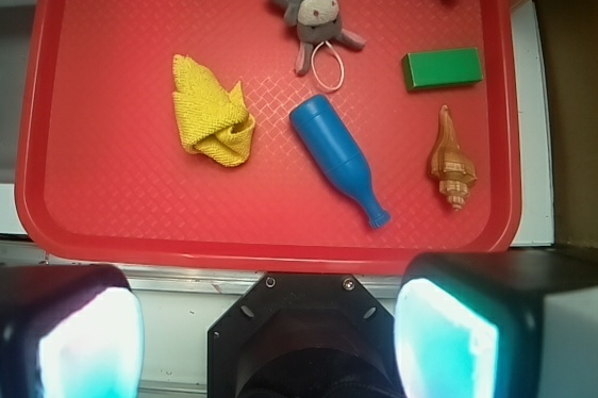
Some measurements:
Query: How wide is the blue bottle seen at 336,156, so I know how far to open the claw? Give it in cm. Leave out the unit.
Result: 3.3
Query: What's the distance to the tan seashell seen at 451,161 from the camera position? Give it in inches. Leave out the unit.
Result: 10.2
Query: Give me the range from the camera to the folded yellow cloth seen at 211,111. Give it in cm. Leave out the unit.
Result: 26.9
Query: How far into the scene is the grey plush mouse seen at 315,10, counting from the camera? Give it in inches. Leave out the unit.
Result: 10.8
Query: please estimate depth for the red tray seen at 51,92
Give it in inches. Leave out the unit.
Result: 11.9
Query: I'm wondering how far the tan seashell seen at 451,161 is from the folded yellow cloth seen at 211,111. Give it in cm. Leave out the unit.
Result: 18.6
